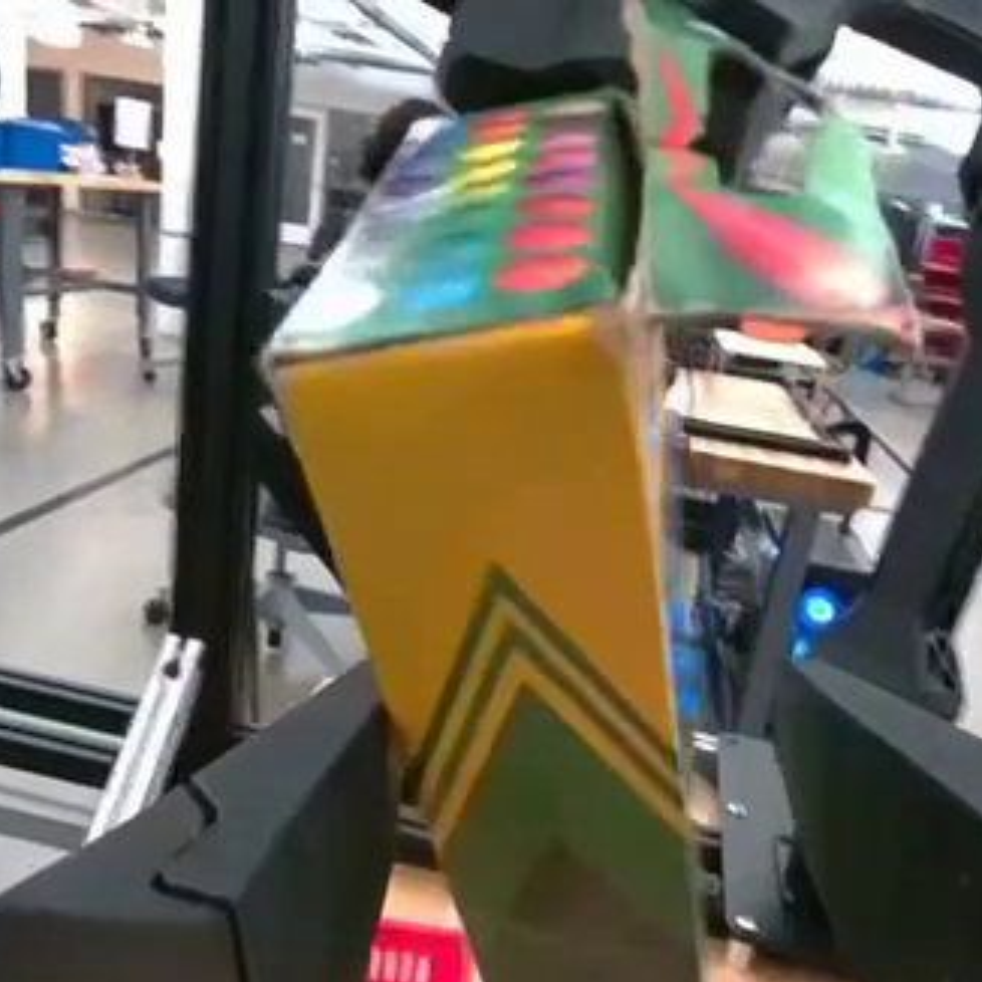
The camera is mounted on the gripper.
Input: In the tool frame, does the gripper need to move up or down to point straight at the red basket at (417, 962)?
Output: down
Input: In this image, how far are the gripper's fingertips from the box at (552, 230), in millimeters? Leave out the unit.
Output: 53
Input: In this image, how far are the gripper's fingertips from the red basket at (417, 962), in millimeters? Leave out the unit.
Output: 350
